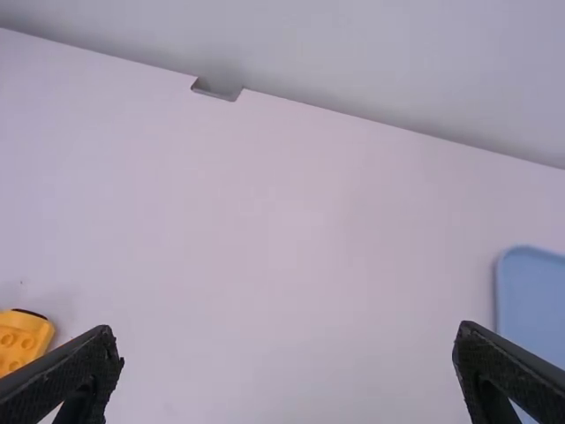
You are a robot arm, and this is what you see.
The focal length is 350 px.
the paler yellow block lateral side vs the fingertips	left
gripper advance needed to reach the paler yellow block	122 mm
